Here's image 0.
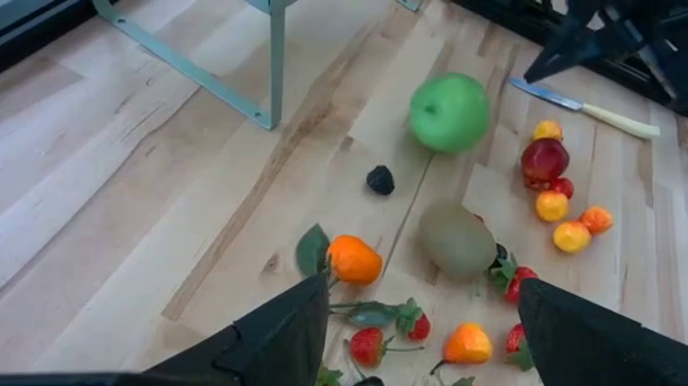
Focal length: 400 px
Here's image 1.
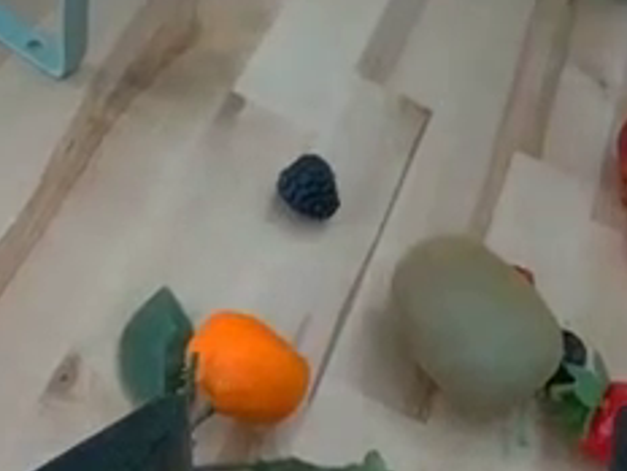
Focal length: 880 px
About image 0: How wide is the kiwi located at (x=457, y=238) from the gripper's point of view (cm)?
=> 7.1 centimetres
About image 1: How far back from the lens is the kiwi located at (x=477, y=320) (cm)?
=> 31.9 centimetres
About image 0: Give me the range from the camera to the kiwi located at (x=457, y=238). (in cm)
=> 31.9 centimetres
